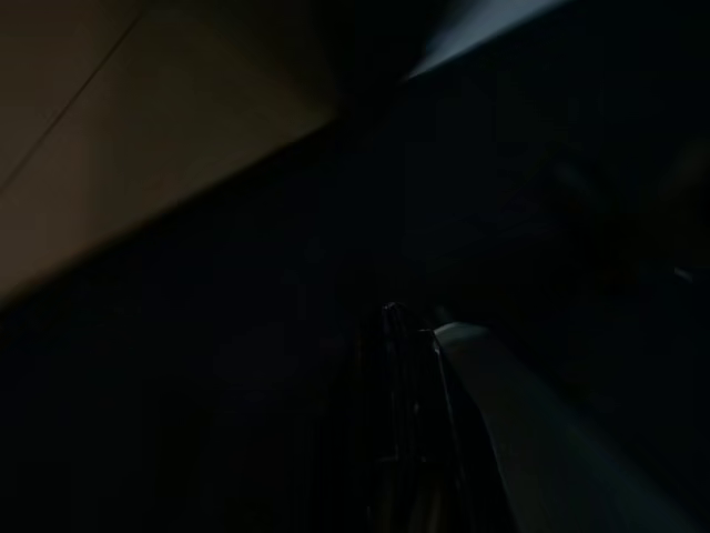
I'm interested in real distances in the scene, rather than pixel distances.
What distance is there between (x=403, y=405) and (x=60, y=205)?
869mm

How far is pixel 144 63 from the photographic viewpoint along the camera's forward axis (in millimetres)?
744

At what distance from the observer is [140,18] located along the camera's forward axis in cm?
74.1

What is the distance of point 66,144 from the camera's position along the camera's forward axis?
756 millimetres

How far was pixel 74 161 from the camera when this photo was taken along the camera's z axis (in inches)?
29.75

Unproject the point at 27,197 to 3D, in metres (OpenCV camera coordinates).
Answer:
(-0.568, -0.127, 0.766)

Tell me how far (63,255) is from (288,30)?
0.54 m

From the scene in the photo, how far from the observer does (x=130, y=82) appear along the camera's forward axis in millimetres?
746

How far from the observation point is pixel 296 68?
731 millimetres

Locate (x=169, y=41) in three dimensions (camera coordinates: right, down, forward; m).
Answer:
(-0.310, -0.386, 0.742)

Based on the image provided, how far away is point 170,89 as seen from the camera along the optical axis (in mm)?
743

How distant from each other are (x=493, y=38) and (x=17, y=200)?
833mm

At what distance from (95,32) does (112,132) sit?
0.566 feet

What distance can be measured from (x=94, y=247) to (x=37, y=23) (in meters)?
0.40

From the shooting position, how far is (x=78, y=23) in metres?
0.75

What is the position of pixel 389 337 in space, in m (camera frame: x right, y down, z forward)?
(0.008, 0.014, 0.091)

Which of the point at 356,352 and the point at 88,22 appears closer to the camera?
the point at 356,352

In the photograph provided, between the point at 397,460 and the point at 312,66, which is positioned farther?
the point at 312,66

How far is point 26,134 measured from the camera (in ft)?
2.50

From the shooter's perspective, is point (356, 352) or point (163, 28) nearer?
point (356, 352)

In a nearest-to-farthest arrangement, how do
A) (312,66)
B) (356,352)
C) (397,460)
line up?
(397,460)
(356,352)
(312,66)

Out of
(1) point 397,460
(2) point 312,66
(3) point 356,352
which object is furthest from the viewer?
(2) point 312,66

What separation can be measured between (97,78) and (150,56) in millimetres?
100
